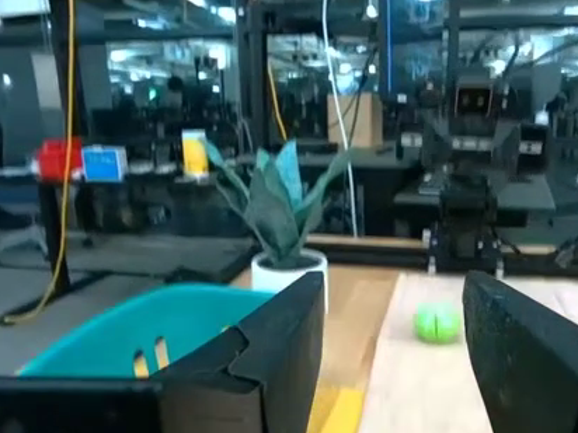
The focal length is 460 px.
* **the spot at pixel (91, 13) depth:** 3.64 m.
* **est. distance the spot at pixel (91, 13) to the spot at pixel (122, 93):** 0.62 m.
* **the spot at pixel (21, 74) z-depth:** 3.80 m.
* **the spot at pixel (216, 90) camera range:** 3.58 m.
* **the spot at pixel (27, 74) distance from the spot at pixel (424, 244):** 3.88 m.
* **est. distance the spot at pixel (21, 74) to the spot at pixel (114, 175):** 2.25 m.
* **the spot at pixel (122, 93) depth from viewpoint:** 3.72 m.
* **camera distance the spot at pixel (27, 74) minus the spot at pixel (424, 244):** 2.94 m.
